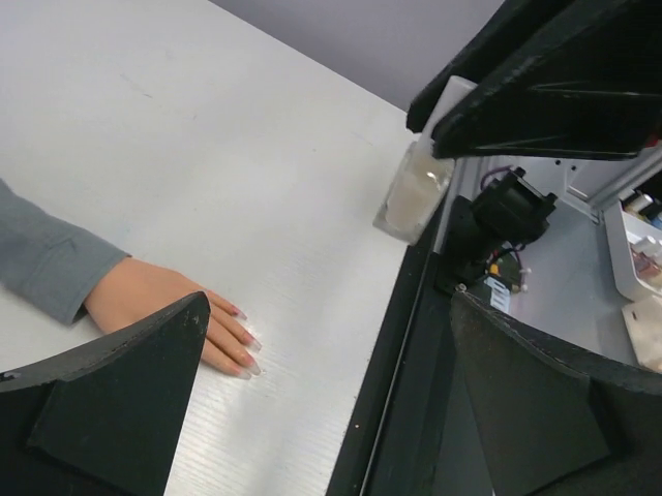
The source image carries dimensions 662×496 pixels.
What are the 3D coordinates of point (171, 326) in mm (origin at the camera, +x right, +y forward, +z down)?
(-47, 117, 21)

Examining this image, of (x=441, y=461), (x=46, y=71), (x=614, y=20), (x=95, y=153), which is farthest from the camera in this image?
(x=46, y=71)

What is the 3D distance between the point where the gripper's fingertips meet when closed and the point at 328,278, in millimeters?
342

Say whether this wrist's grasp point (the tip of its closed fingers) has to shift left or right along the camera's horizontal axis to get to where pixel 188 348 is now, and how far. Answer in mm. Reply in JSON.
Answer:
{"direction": "left", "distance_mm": 45}

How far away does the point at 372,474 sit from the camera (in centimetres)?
38.7

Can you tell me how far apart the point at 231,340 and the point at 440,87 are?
31.5cm

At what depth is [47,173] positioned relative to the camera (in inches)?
17.20

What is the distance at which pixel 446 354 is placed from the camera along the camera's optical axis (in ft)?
1.592

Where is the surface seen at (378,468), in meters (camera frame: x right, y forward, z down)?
(0.043, 0.390, 0.207)

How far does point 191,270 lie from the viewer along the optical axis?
0.436 metres

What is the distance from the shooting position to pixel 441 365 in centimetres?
47.5

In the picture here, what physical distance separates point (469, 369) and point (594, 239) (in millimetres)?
738

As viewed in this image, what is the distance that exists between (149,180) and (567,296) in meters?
0.616

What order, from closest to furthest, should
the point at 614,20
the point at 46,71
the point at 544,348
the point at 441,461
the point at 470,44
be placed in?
the point at 544,348 < the point at 614,20 < the point at 470,44 < the point at 441,461 < the point at 46,71

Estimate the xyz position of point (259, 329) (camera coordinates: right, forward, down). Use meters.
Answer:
(-0.078, 0.427, 0.079)

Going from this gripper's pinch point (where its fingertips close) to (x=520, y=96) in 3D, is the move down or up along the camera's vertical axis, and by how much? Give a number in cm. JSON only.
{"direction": "up", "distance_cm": 6.9}

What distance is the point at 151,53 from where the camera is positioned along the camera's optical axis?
0.594 m

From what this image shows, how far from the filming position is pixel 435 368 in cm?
47.1

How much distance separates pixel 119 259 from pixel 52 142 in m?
0.202

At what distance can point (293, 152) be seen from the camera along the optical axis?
0.586m

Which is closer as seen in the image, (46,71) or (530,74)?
(530,74)

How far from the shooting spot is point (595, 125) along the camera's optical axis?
0.477 feet

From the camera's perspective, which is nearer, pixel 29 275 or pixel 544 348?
pixel 544 348

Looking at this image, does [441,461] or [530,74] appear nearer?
[530,74]

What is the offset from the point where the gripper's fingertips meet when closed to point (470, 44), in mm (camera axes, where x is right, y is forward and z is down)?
(53, 3, -96)

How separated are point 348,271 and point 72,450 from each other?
439mm

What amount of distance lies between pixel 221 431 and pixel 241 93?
47.9 centimetres
